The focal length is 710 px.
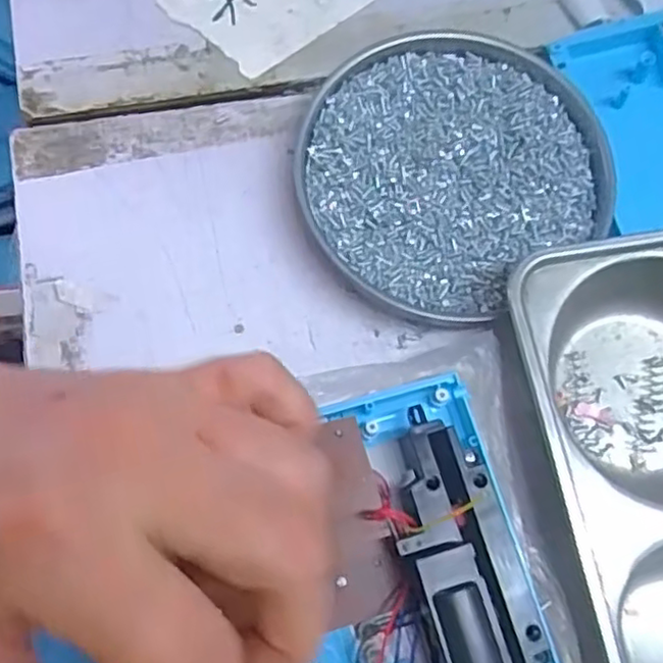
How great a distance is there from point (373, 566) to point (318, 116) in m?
0.191

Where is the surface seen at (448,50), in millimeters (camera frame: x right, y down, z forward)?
(54, -131, 328)

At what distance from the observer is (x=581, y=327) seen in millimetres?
302

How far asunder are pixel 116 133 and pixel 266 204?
0.078 meters

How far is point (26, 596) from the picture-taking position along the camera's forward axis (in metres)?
0.137

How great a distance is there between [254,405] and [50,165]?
0.651 ft

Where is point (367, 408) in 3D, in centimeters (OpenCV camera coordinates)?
(1.3, 2.8, 26.0)

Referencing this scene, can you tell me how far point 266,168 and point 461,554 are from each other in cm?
19.4

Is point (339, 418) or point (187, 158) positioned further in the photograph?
point (187, 158)

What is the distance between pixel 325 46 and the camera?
341mm

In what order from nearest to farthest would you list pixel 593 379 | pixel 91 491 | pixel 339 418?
pixel 91 491
pixel 339 418
pixel 593 379

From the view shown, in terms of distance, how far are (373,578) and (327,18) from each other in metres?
0.259

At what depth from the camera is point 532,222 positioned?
312 millimetres

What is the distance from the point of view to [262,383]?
0.191 meters

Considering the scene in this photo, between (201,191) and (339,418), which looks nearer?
(339,418)

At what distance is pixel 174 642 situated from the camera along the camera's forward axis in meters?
0.141

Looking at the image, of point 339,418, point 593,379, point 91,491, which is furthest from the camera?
point 593,379

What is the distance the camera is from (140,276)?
31.1 centimetres

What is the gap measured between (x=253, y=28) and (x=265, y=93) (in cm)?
3.6

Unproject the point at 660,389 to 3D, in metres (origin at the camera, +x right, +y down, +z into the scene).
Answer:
(0.141, 0.025, 0.302)

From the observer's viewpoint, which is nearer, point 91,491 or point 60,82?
point 91,491

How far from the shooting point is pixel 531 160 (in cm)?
32.0

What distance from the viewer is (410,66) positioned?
0.327 meters
